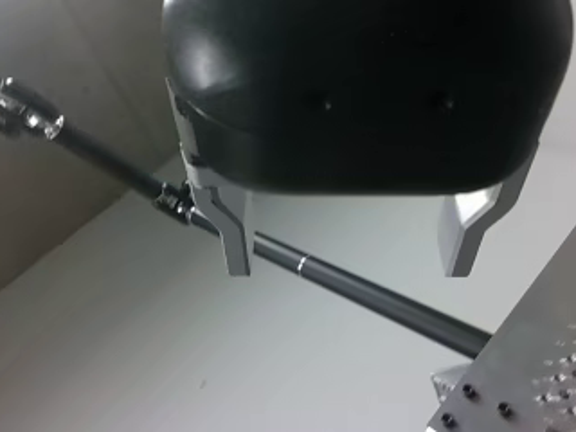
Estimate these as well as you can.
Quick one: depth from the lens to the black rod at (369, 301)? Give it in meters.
0.58
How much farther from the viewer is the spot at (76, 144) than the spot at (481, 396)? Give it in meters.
0.30
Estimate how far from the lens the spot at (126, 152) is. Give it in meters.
2.38
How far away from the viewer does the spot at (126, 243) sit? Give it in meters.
2.13
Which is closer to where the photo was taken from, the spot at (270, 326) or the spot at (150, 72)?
spot at (270, 326)
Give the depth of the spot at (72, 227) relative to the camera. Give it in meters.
2.32
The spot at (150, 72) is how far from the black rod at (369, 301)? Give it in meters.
2.00
